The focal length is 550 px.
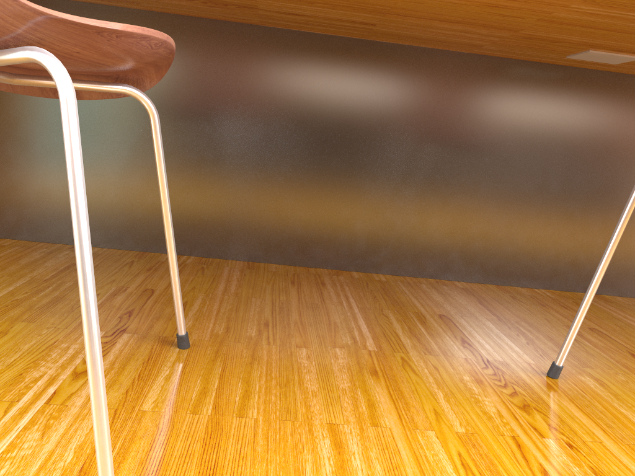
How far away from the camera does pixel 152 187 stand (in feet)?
4.31

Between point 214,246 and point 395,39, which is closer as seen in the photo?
point 395,39

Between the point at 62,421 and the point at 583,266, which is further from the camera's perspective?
the point at 583,266

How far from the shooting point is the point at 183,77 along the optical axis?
1.27 metres

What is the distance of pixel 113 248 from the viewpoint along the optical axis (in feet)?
4.38

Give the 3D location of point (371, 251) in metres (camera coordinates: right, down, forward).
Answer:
(0.13, 0.03, 1.38)

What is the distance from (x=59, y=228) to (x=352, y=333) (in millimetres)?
796

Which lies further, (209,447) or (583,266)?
(583,266)

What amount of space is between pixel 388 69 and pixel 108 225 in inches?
30.1

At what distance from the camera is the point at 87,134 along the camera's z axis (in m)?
1.28

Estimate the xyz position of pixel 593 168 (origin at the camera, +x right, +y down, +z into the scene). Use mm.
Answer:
(691, -175, 1378)

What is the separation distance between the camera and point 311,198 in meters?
1.34

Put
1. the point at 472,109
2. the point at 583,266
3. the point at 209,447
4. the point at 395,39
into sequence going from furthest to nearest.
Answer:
the point at 583,266 > the point at 472,109 > the point at 395,39 > the point at 209,447

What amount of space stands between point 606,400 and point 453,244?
2.12 feet

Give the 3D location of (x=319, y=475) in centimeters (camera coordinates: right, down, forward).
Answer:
(0, 23, 54)

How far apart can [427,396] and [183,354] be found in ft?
1.12

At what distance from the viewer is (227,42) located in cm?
126

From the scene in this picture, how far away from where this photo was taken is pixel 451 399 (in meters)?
0.73

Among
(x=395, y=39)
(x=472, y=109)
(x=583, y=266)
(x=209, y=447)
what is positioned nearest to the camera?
(x=209, y=447)

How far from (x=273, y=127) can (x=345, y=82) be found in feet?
0.66

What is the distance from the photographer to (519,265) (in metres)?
1.41

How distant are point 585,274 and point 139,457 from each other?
4.12 feet

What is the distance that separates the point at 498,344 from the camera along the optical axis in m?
0.97
